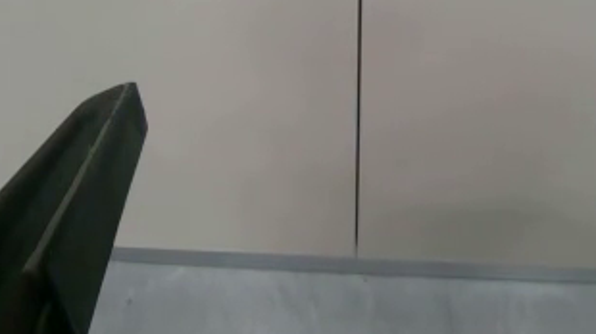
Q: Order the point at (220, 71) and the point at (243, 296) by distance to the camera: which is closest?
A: point at (220, 71)
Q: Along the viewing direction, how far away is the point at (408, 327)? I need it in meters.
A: 0.762
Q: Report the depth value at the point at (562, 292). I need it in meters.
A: 0.783
